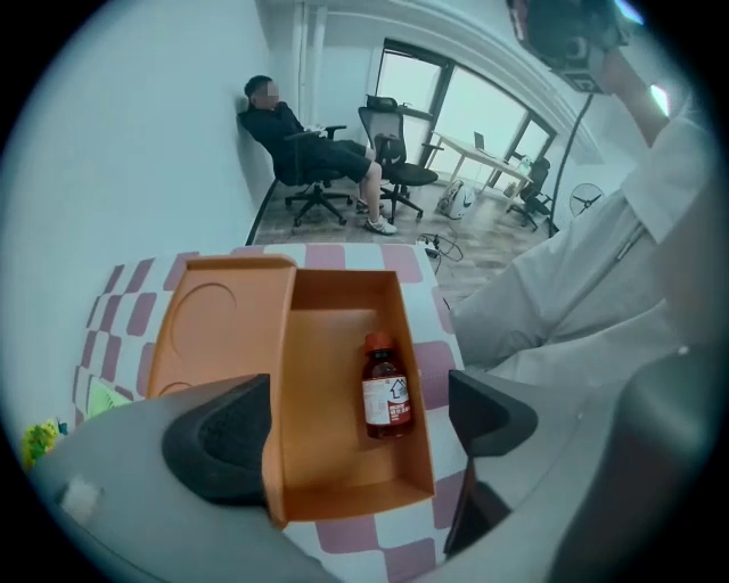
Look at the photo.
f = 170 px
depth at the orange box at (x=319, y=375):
0.2 meters
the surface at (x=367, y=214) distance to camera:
1.6 meters
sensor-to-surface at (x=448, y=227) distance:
1.7 meters
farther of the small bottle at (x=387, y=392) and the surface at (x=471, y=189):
The surface at (x=471, y=189)
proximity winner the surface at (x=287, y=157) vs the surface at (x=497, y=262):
The surface at (x=287, y=157)
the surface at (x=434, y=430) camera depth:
0.2 meters
